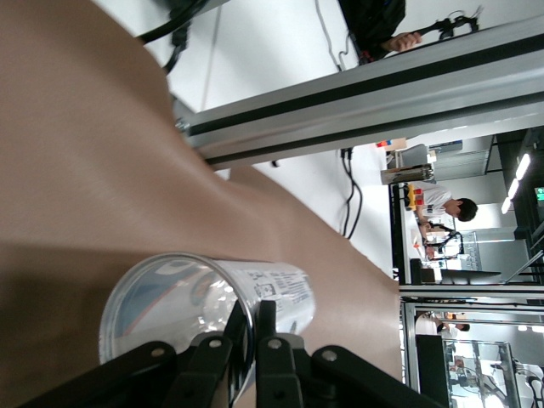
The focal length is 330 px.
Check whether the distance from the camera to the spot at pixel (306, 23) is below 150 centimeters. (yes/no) Yes.
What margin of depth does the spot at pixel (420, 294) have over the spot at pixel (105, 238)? 107.8 centimeters.
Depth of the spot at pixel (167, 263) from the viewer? 18.7 centimeters.
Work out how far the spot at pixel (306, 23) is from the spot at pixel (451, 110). 56.1 centimeters.
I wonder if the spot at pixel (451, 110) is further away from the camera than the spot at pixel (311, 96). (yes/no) No.
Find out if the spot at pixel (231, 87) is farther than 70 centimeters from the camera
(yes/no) No.
